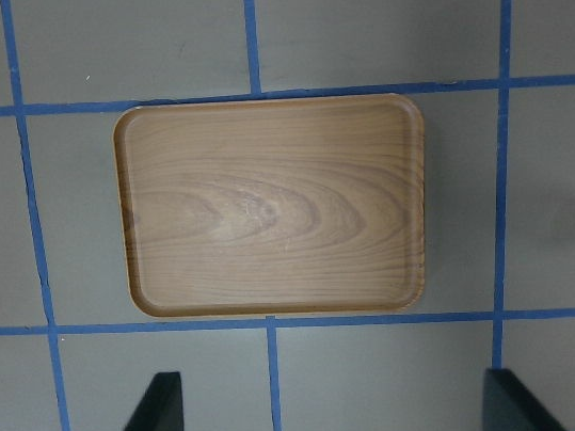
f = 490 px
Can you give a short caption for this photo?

An empty wood-grain tray lies on a grey surface marked with a grid of blue lines.

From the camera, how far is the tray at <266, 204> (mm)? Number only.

514

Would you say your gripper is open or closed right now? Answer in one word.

Open

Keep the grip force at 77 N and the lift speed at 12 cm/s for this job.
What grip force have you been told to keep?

I've been told to keep the grip force at 77 N.

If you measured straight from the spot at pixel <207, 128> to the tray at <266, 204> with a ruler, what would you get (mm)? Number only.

98

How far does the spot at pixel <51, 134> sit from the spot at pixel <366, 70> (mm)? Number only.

327

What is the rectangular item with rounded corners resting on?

The tray is resting on a grey surface with blue lines.

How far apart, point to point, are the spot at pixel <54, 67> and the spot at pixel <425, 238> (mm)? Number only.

415

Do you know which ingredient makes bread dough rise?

Yeast

